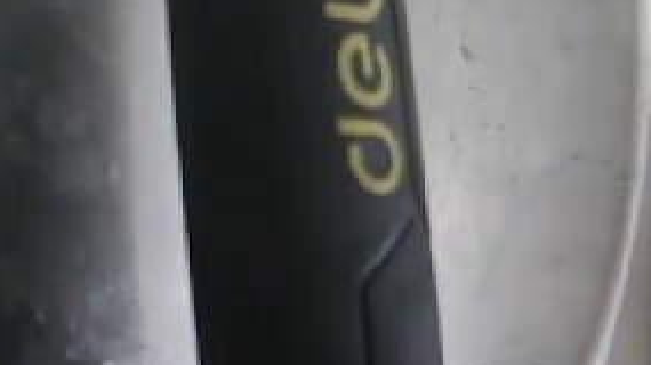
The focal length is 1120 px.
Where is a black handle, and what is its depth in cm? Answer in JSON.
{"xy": [307, 213], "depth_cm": 10.3}
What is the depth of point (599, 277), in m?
0.199
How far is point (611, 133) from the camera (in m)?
0.207
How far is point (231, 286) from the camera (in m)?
0.104
